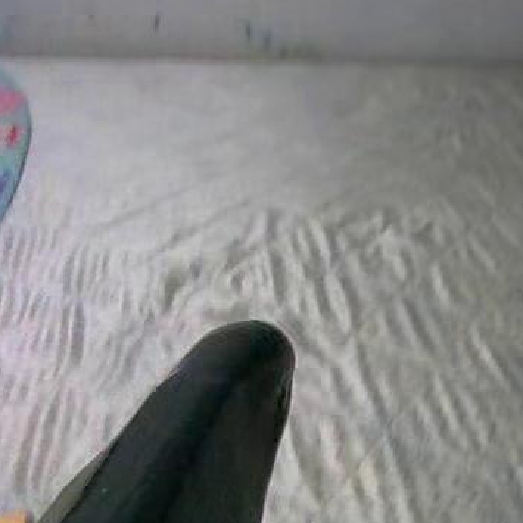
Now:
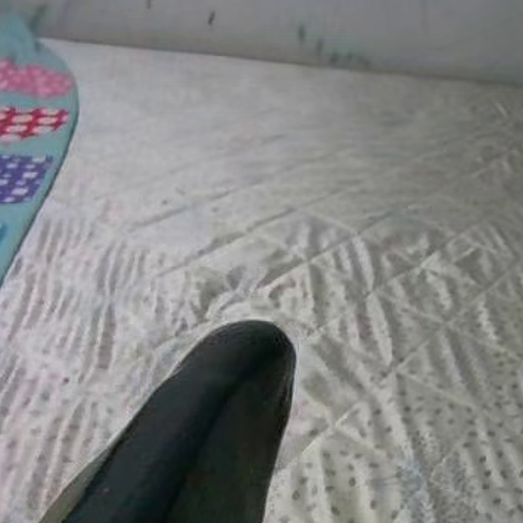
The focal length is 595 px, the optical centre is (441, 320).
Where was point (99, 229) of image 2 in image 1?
[62, 235]
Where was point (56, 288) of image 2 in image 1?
[25, 292]
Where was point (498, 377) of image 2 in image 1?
[452, 336]
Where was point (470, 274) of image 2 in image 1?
[424, 245]
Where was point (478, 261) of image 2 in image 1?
[431, 232]
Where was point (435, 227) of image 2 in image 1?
[388, 205]
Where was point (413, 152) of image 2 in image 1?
[365, 136]
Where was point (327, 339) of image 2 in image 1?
[288, 315]
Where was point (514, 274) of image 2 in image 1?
[467, 241]
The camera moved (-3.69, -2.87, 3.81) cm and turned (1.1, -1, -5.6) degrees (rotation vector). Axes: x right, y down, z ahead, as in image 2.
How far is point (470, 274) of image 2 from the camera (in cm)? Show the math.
Match in image 1: (424, 245)
Lens distortion: small
Corrected for the turn = (424, 245) rotated by (-1.1, 1, 5.6) degrees = (441, 256)
Shift in x = 441 - 470 = -29 px
Pixels from centre = 441 - 441 = 0 px
Depth = (focal length × move right - pixels from centre × move ahead) / shift = (595 × (-3.69) - 0 × 3.81) / (-29) = (-2195.55 - 0) / (-29) = -2195.55 / (-29) = 75.7 cm
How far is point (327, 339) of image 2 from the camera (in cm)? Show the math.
Match in image 1: (288, 315)
Lens distortion: small
Corrected for the turn = (288, 315) rotated by (-1.1, 1, 5.6) degrees = (300, 312)
Shift in x = 300 - 327 = -27 px
Pixels from centre = 300 - 441 = -141 px
Depth = (focal length × move right - pixels from centre × move ahead) / shift = (595 × (-3.69) - (-141) × 3.81) / (-27) = (-2195.55 - (-537.21)) / (-27) = -1658.34 / (-27) = 61.4 cm
